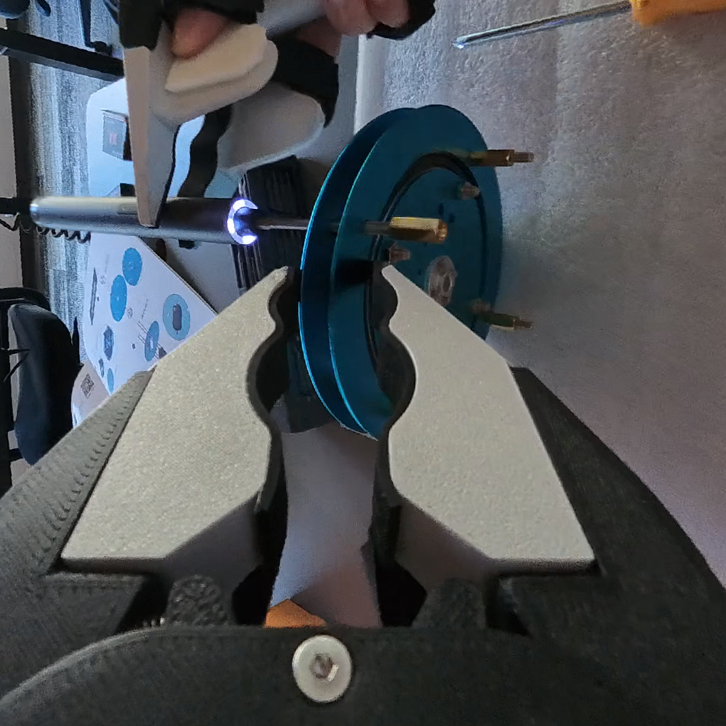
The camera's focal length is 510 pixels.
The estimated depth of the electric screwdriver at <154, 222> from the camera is 18.3 cm.
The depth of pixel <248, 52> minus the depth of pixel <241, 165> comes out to -4.1 cm.
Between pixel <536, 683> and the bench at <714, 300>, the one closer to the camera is pixel <536, 683>.
